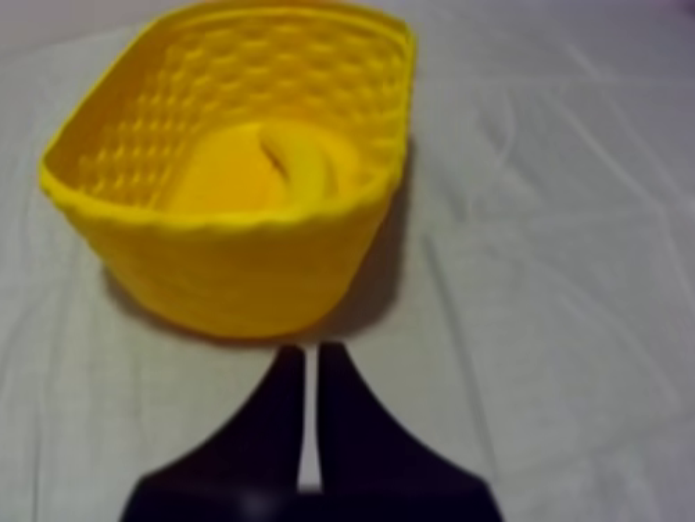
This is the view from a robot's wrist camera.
The z-distance from the camera to pixel (83,115) is 10.5in.
Of the two, the banana at (303,170) and the yellow basket at (226,271), the farther is the banana.
Comparing pixel (35,293) and pixel (476,178), the smaller distance from the camera belongs to pixel (35,293).
The distance from the yellow basket at (226,271) to the banana at (303,170) is 6.6in.
The direct distance between pixel (448,201) and pixel (83,115) works out to 9.4in.
Straight-line distance, pixel (402,251) to pixel (476,178): 3.6in.
